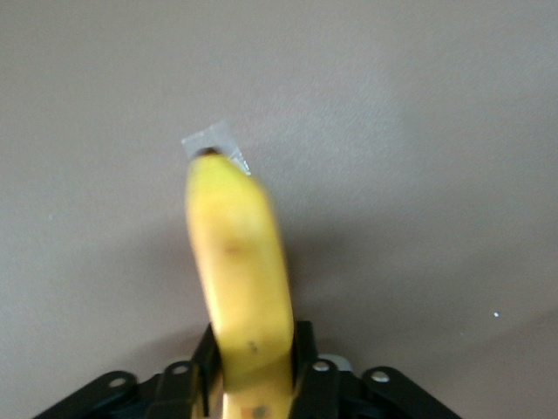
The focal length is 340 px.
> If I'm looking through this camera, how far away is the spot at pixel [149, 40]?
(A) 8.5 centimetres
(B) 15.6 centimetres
B
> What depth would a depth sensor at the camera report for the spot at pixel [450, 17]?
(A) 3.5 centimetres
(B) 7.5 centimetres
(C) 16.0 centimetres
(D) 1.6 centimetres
C
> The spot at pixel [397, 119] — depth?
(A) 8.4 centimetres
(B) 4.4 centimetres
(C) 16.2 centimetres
C
